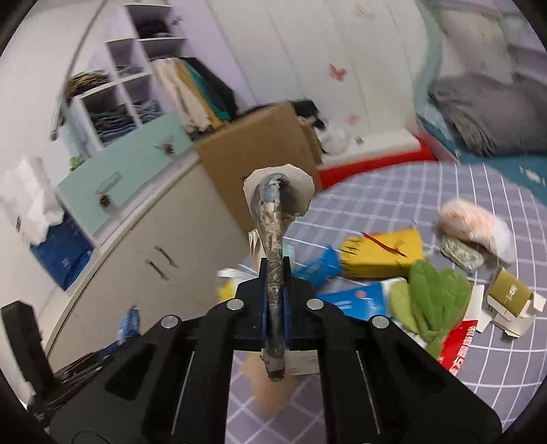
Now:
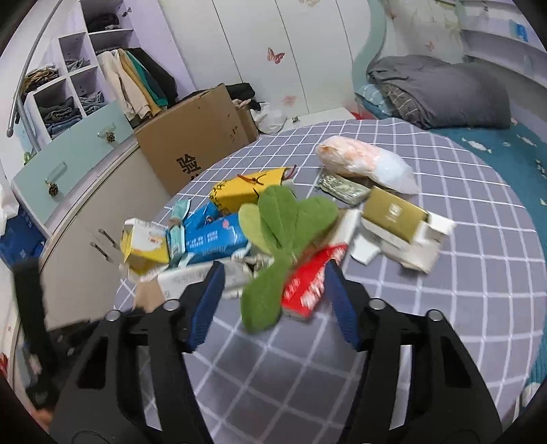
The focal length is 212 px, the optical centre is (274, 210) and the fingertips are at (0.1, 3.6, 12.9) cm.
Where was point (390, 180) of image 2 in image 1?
[503, 252]
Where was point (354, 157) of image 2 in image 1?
[476, 226]
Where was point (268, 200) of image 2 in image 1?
[418, 279]
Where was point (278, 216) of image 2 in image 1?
[428, 297]
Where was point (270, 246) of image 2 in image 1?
[421, 327]
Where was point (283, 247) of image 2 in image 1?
[433, 328]
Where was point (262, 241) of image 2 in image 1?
[412, 321]
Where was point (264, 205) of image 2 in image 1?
[415, 285]
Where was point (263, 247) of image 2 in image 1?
[412, 327]
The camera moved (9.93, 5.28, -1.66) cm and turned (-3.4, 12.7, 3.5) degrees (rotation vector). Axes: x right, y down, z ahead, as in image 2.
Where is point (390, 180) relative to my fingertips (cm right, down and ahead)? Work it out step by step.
Match in image 1: (503, 252)
Lens distortion: too large to triangulate
Depth by eye ≈ 19.1 cm
Right of the camera ≈ 11.8 cm
Down from the camera ≈ -3.1 cm
From the fingertips = (right, down, depth) − fingertips = (11.8, -3.1, 19.1) − (0.1, 3.6, 12.9) = (11.7, -6.7, 6.2) cm
Would the fingertips close on that exact spot? no
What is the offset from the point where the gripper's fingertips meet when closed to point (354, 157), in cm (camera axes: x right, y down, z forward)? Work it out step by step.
Match in image 1: (476, 226)
Lens distortion: too large to triangulate
Depth by eye ≈ 21.5 cm
Right of the camera ≈ 8.8 cm
Down from the camera ≈ -5.8 cm
From the fingertips = (right, down, depth) − fingertips = (8.8, -5.8, 21.5) − (0.1, 3.6, 12.9) = (8.7, -9.4, 8.6) cm
Would the fingertips close on that exact spot? no
